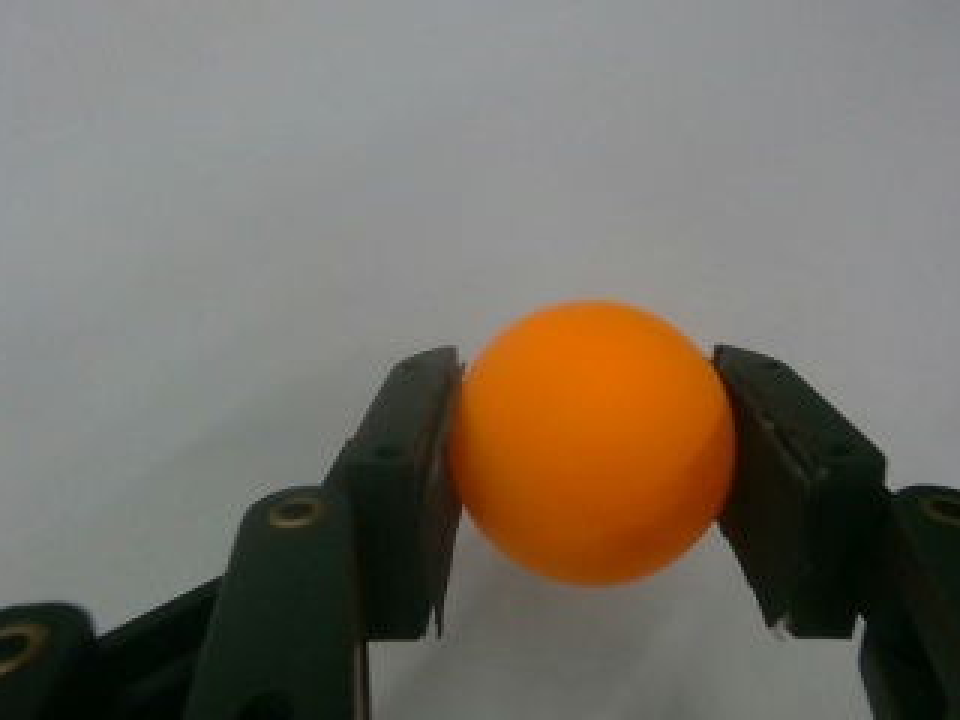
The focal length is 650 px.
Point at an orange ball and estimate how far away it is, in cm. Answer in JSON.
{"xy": [595, 418], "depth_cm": 6.8}
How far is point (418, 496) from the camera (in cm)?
6.9
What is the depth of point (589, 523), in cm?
6.9
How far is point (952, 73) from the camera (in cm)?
26.9
